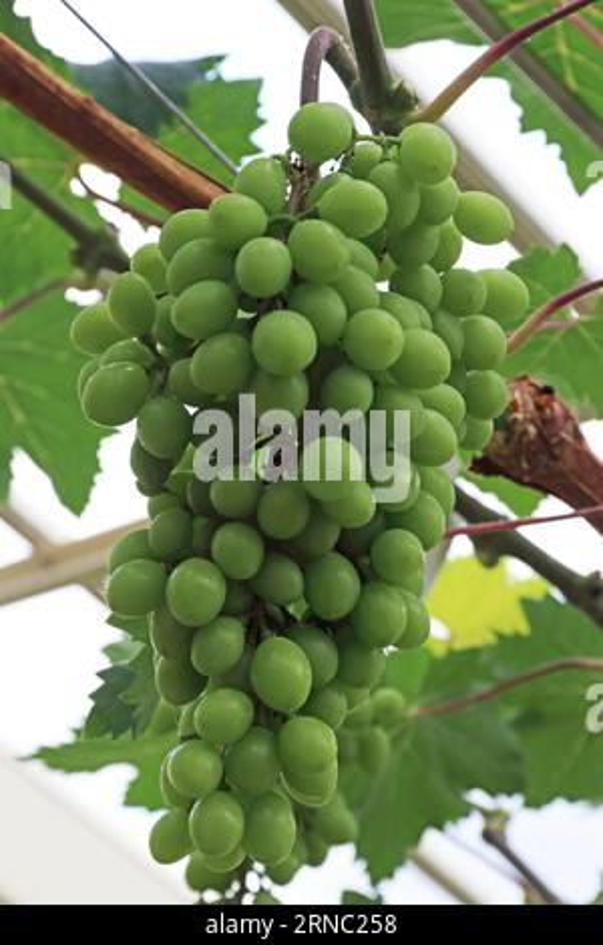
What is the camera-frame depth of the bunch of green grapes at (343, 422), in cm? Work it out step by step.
Edges: (419, 123), (165, 865)
Physical span across the line of sight ≈ 24.3 cm
Apparent span = √((419 − 165)² + (865 − 123)²) = 784 px
Focal length ≈ 2450 px
Distance from the camera = focal length × physical span ÷ apparent span = 2450 × 24.3 ÷ 784 = 75.9 cm
